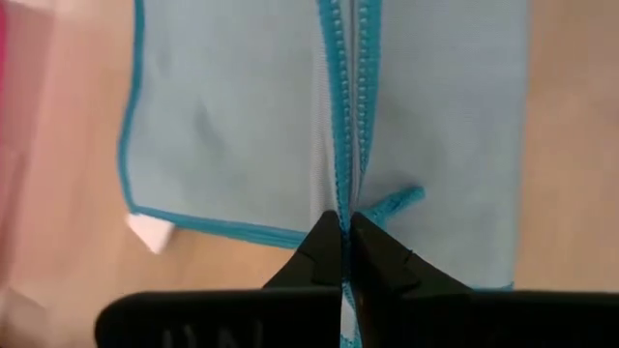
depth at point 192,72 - 0.18 m
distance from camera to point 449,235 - 0.16 m
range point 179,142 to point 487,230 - 0.18 m
